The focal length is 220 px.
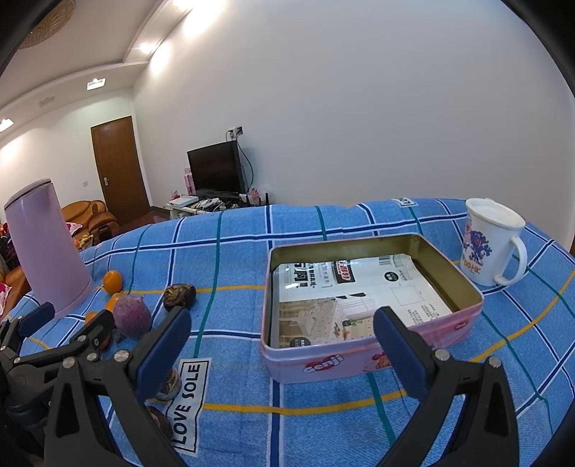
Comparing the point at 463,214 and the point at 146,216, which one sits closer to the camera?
the point at 463,214

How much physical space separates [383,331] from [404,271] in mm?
201

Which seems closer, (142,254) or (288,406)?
(288,406)

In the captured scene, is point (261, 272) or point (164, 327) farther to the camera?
point (261, 272)

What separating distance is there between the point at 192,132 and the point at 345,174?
71.20 inches

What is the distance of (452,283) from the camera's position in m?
0.18

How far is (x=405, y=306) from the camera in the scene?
0.20 metres

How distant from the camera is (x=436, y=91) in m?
0.67

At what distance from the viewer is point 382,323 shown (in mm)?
93

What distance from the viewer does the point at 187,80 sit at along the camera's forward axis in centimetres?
177.0

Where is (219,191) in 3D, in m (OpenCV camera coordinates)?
(-0.570, -0.500, 1.934)

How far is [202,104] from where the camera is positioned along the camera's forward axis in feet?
5.86

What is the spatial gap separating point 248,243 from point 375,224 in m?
0.19

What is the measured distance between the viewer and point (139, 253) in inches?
12.65

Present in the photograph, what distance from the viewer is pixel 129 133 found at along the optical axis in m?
3.18

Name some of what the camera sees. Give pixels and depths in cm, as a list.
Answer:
- white wall [323, 108]: 113.5 cm

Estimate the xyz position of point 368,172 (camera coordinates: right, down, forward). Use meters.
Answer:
(0.508, -0.423, 1.159)

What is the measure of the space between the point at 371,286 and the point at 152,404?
0.26 metres
